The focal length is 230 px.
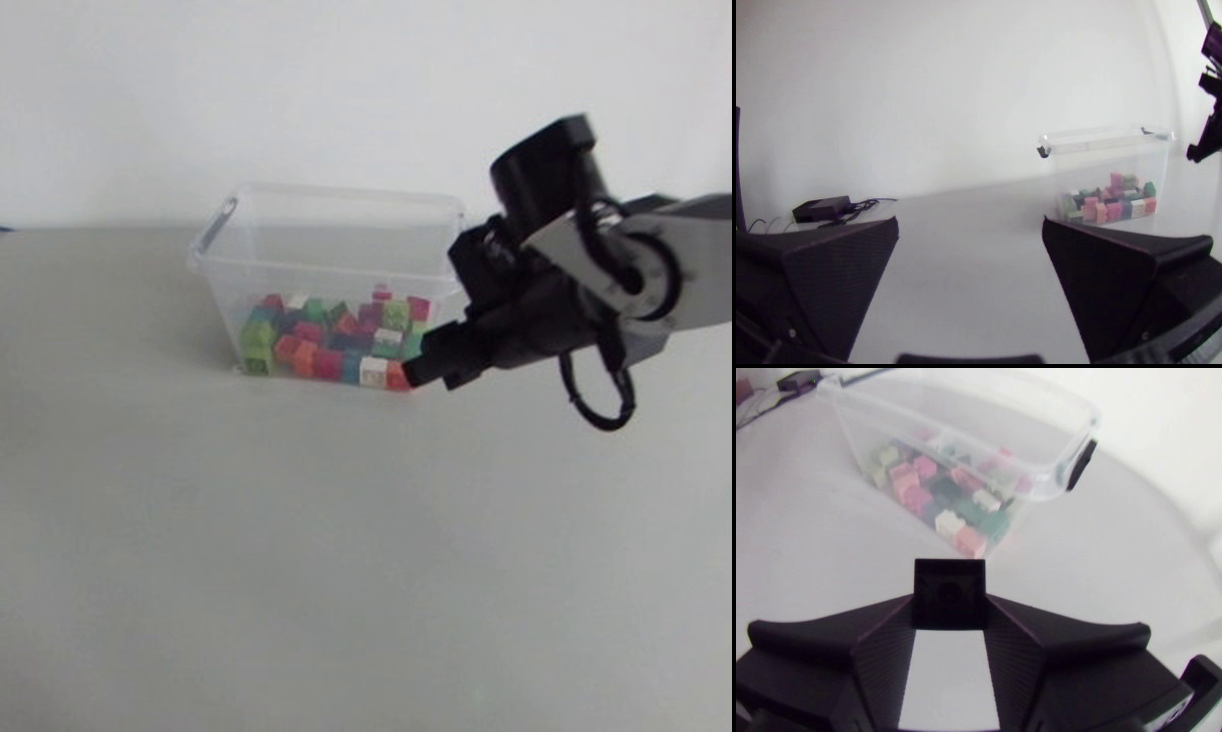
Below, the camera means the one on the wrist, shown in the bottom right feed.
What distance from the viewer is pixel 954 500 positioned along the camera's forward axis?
0.211 m

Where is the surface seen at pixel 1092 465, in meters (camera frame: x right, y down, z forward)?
(0.252, -0.177, 0.433)

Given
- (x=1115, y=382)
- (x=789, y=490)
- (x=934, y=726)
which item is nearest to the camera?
(x=934, y=726)

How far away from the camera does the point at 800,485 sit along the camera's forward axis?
0.301 meters

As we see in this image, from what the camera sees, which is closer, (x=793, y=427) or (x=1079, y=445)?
(x=1079, y=445)

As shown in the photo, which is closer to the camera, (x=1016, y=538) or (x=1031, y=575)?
(x=1031, y=575)

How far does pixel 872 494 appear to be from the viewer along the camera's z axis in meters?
0.310

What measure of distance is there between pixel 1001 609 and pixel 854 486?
33.4 centimetres

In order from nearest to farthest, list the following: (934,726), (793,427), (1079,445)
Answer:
(1079,445) < (934,726) < (793,427)

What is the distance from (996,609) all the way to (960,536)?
185 millimetres

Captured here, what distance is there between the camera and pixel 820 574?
0.237 m

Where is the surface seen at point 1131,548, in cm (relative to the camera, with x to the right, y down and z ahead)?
(26.4, 0.1, 33.5)

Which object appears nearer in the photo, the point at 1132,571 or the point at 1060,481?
the point at 1060,481

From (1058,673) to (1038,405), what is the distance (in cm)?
28.1

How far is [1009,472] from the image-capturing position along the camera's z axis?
11.6cm

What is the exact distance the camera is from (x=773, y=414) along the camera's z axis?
0.430m

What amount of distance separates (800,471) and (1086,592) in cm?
51.4

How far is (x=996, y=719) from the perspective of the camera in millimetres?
194

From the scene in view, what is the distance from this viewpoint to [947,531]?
26.2 centimetres

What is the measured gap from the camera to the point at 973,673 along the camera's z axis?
0.216 meters

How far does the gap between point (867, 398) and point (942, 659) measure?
0.839 ft

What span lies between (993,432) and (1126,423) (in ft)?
1.198

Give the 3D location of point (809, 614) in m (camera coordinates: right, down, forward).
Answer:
(-0.197, 0.081, 0.210)
